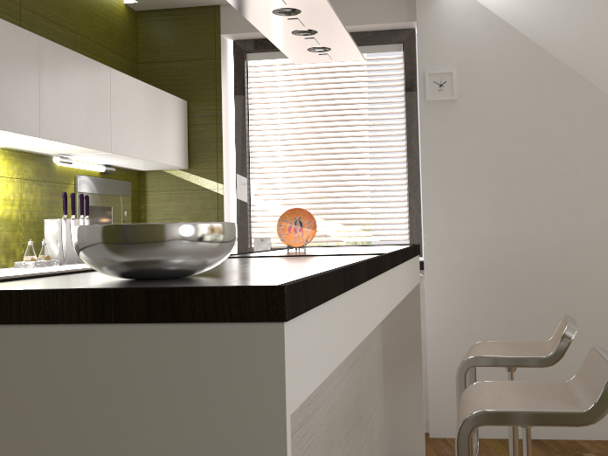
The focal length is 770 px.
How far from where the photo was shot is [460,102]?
4480mm

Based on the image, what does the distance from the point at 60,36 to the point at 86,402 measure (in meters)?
3.29

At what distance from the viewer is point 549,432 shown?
438 centimetres

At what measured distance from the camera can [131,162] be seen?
4.40 m

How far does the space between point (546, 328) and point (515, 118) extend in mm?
1223

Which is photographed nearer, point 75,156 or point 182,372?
point 182,372

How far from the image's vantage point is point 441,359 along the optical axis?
4507mm

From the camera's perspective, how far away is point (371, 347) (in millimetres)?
3632

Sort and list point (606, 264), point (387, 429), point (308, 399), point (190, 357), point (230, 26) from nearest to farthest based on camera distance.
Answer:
1. point (190, 357)
2. point (308, 399)
3. point (387, 429)
4. point (606, 264)
5. point (230, 26)

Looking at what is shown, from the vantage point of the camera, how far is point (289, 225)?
3481 millimetres

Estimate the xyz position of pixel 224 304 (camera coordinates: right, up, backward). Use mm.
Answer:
(-118, -113, -1167)

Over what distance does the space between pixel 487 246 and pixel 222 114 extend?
1843 millimetres

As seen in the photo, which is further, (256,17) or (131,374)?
(256,17)

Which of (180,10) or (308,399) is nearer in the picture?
(308,399)

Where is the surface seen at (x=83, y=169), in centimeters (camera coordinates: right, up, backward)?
(-119, 32, -427)

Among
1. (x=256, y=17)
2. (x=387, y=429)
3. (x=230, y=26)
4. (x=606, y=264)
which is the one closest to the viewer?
(x=256, y=17)

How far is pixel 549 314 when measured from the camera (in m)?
4.38

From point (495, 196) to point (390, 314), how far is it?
1001mm

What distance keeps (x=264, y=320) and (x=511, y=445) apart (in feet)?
7.00

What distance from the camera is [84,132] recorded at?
3.64 metres

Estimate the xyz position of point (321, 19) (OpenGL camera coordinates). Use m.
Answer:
(0.06, 0.76, -2.80)

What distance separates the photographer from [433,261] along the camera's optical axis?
451 cm

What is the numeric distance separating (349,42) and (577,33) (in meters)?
1.86
